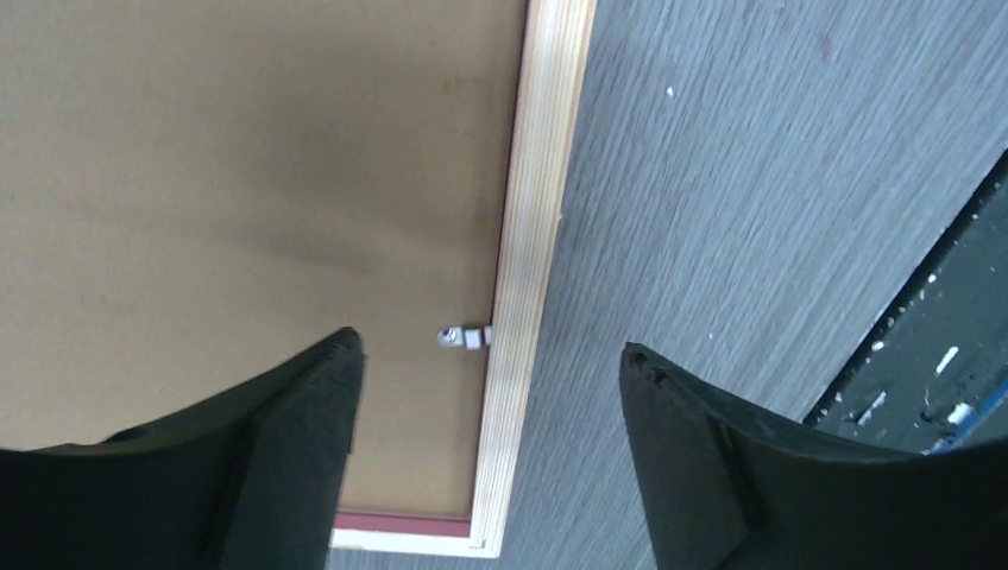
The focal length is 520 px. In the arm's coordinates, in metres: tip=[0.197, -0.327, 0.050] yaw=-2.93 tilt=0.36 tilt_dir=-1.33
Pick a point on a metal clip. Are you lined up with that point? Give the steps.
Metal clip: pixel (457, 337)
Where the gripper would land: (494, 313)
Offset right in the image ≈ -0.013 m
Offset up in the image ≈ -0.018 m
Image right, in the arm's axes = (cos(yaw), sin(yaw)) = (cos(-2.93), sin(-2.93)) = (-0.978, -0.210)
Image up, in the arm's axes = (-sin(yaw), cos(yaw)) = (0.210, -0.978)
Move = offset right * image right + offset up * image up = -0.013 * (-0.978, -0.210) + (-0.018) * (0.210, -0.978) = (0.009, 0.020) m
New position = tip + move = (0.197, -0.327) + (0.009, 0.020) = (0.206, -0.307) m
Distance to move = sqrt(0.009^2 + 0.020^2) = 0.022 m
Lined up (within 0.02 m)? 0.022 >= 0.02, so no
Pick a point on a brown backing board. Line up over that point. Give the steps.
Brown backing board: pixel (253, 145)
Where the gripper would land: (494, 313)
Offset right in the image ≈ -0.070 m
Offset up in the image ≈ 0.052 m
Image right, in the arm's axes = (cos(yaw), sin(yaw)) = (cos(-2.93), sin(-2.93)) = (-0.978, -0.210)
Image up, in the arm's axes = (-sin(yaw), cos(yaw)) = (0.210, -0.978)
Move = offset right * image right + offset up * image up = -0.070 * (-0.978, -0.210) + 0.052 * (0.210, -0.978) = (0.079, -0.036) m
New position = tip + move = (0.197, -0.327) + (0.079, -0.036) = (0.276, -0.363) m
Distance to move = sqrt(0.079^2 + (-0.036)^2) = 0.087 m
Lined up before moving (within 0.02 m)? 0.087 >= 0.02, so no
